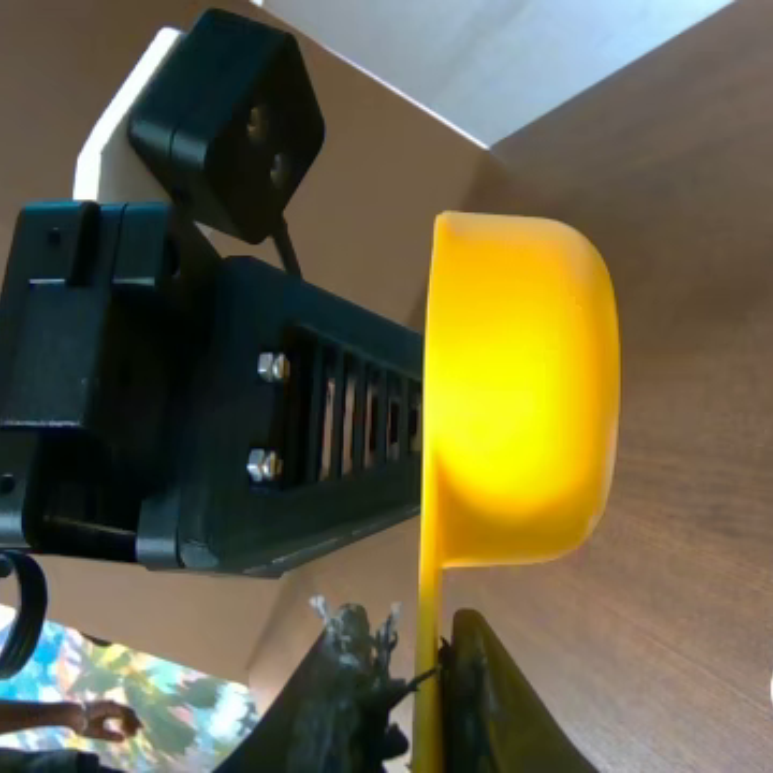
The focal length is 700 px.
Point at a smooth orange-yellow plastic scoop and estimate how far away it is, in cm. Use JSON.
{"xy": [522, 351], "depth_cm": 10.2}
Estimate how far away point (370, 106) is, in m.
0.97
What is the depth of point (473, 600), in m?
0.52
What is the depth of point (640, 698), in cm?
34.6
